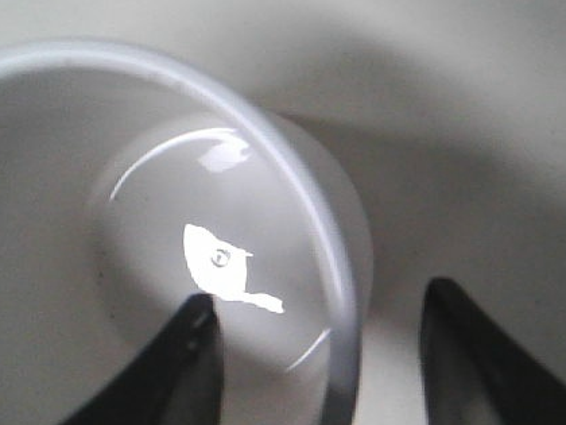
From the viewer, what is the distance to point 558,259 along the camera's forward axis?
0.176 meters

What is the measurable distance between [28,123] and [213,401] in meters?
0.068

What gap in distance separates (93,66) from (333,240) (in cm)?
4.8

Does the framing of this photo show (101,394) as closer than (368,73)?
Yes

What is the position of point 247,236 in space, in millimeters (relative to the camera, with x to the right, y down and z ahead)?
(-10, 7, 190)

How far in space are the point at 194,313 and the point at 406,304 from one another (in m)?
0.093

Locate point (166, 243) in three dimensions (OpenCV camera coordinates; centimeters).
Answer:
(-3.4, 0.9, 19.6)

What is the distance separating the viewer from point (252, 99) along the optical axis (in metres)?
0.188

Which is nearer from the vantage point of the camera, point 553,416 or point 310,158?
point 553,416

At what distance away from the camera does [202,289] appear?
0.193 metres

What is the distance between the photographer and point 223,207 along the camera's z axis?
0.192 meters

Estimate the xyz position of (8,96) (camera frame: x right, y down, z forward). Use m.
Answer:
(-0.048, -0.020, 0.117)

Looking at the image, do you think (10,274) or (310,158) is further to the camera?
(310,158)

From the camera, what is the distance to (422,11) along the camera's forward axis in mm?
177

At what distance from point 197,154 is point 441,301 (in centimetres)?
10.5

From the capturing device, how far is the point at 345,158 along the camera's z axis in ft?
0.604

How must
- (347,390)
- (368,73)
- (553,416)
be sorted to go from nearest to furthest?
(553,416)
(347,390)
(368,73)

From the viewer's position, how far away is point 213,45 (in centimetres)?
18.9

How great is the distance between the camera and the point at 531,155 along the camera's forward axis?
0.573 ft

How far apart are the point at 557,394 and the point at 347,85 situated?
11.9cm

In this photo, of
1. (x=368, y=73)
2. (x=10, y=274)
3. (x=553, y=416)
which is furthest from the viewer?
(x=368, y=73)

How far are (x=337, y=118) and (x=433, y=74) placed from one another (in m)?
0.029

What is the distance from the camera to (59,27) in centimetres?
19.8
